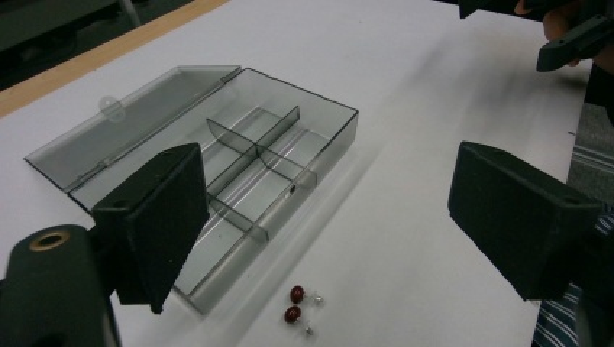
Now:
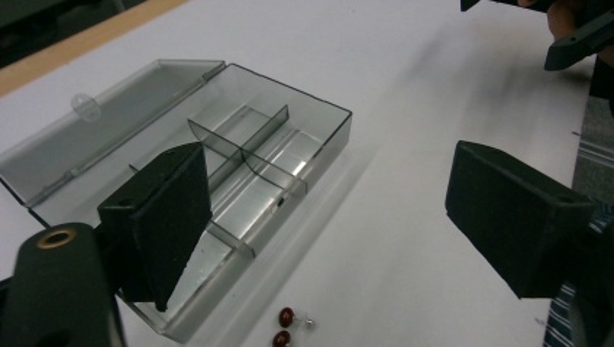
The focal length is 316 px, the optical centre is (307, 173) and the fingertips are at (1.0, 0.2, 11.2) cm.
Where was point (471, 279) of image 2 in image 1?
[471, 266]
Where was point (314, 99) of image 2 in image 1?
[323, 99]
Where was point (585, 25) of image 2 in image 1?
[573, 29]
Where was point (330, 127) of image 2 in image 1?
[338, 125]
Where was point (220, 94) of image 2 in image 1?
[237, 96]
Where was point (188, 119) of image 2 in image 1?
[207, 118]
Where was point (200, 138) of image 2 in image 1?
[218, 135]
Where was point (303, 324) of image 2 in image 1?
[312, 300]
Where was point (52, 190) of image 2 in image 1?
[88, 177]
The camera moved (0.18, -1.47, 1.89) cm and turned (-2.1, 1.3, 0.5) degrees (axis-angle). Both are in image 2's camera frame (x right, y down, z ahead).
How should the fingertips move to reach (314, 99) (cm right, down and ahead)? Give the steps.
Same point in image 1: (323, 99)
Lens distortion: small
Without the rotation = (323, 99) rotated by (2.1, -1.3, -0.5) degrees = (315, 87)
Disparity in y = 87 - 99 = -12 px
Pixels from centre = 87 - 173 = -86 px
Depth = (focal length * move down - pixels from centre * move ahead) / disparity = (316 * (-1.47) - (-86) * 1.89) / (-12) = (-464.52 - (-162.54)) / (-12) = -301.98 / (-12) = 25.2 cm
Right of the camera = (x - centre x) * depth / focal length = (314 - 307) * 25.2 / 316 = 0.6 cm
Down from the camera = (y - centre y) * depth / focal length = (99 - 173) * 25.2 / 316 = -5.9 cm
From the fingertips = (right, down, depth) - fingertips = (0.6, -5.9, 25.2) - (1.0, 0.2, 11.2) = (-0.4, -6.1, 14.0) cm
Would the fingertips close on that exact spot? no
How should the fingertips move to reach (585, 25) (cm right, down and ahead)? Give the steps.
Same point in image 1: (573, 29)
Lens distortion: small
Without the rotation = (573, 29) rotated by (2.1, -1.3, -0.5) degrees = (564, 15)
Disparity in x = 564 - 585 = -21 px
Pixels from centre = 564 - 307 = 257 px
Depth = (focal length * move right - pixels from centre * move ahead) / disparity = (316 * 0.18 - 257 * 1.89) / (-21) = (56.88 - 485.73) / (-21) = -428.85 / (-21) = 20.4 cm
Right of the camera ≈ 18.2 cm
Down from the camera ≈ -9.7 cm
From the fingertips = (right, down, depth) - fingertips = (18.2, -9.7, 20.4) - (1.0, 0.2, 11.2) = (17.2, -9.9, 9.2) cm
Would the fingertips close on that exact spot? no
